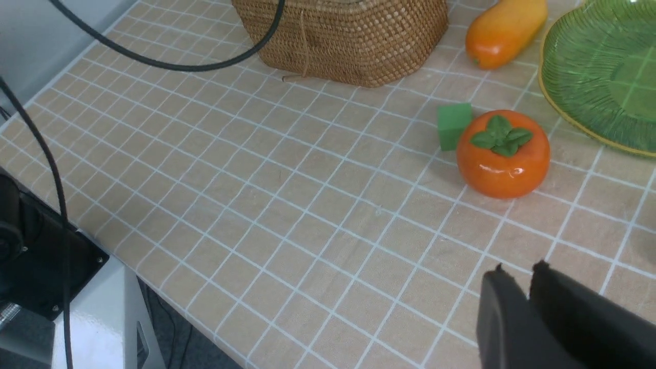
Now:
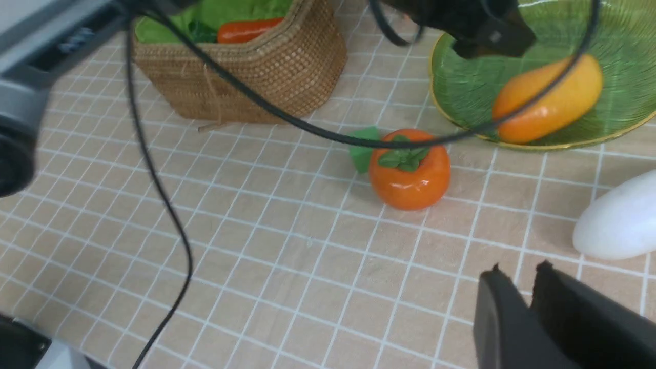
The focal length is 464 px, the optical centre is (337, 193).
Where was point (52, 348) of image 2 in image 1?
[108, 263]
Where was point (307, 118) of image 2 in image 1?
[394, 84]
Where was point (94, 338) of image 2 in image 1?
[150, 262]
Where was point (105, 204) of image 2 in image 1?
[178, 136]
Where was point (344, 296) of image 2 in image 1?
[407, 272]
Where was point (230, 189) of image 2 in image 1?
[304, 143]
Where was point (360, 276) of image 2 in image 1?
[427, 255]
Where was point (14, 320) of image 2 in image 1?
[78, 230]
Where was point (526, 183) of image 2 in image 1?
[629, 191]
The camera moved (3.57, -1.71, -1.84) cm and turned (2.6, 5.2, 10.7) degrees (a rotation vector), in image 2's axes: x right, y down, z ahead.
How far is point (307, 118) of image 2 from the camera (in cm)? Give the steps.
In image 1: (394, 84)
Lens distortion: small
Without the rotation = (394, 84) rotated by (-2.6, -5.2, -10.7) degrees = (333, 102)
Shift in x = 333 - 307 = 26 px
Pixels from centre = 333 - 337 = -4 px
Depth = (focal length · move right - pixels from centre · move ahead) / shift = (464 · 3.57 - (-4) · (-1.84)) / 26 = (1656.48 - 7.36) / 26 = 1649.12 / 26 = 63.4 cm
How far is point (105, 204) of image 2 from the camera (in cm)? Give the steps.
In image 1: (178, 136)
Lens distortion: small
Without the rotation = (178, 136) rotated by (-2.6, -5.2, -10.7) degrees = (124, 191)
Shift in x = 124 - 105 = 19 px
Pixels from centre = 124 - 337 = -213 px
Depth = (focal length · move right - pixels from centre · move ahead) / shift = (464 · 3.57 - (-213) · (-1.84)) / 19 = (1656.48 - 391.92) / 19 = 1264.56 / 19 = 66.6 cm
